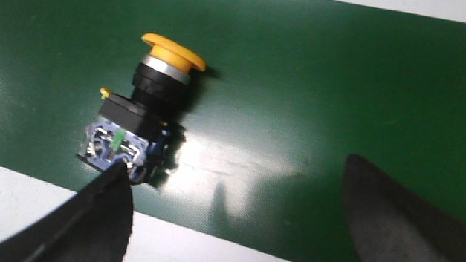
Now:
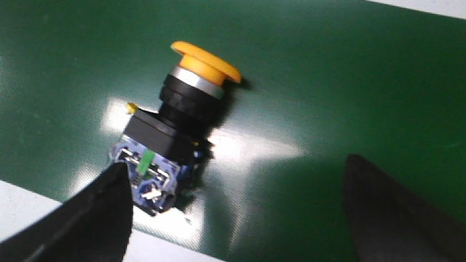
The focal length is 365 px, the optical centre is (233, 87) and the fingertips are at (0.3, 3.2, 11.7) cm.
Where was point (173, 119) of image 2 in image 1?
[143, 101]
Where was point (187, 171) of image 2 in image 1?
[157, 149]
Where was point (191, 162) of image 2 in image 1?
[160, 140]
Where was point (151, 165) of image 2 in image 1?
[123, 141]
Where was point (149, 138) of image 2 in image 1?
[121, 118]
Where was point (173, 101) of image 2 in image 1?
[143, 85]
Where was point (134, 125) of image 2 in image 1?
[108, 107]
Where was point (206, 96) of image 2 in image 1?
[174, 81]
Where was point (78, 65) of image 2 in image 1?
[61, 59]
